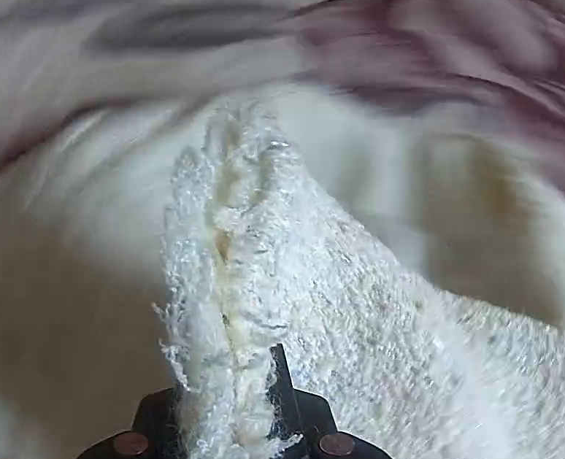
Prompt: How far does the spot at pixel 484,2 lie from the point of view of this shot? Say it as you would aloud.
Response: Forty-three centimetres.

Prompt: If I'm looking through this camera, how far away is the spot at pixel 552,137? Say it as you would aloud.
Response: Thirty-three centimetres.

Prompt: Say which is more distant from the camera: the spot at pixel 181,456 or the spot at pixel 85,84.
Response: The spot at pixel 85,84.

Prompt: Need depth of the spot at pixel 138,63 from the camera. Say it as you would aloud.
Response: Thirty-four centimetres.

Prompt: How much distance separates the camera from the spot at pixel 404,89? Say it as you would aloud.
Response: Thirty-five centimetres.

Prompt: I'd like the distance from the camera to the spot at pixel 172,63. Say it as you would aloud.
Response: Thirty-four centimetres.

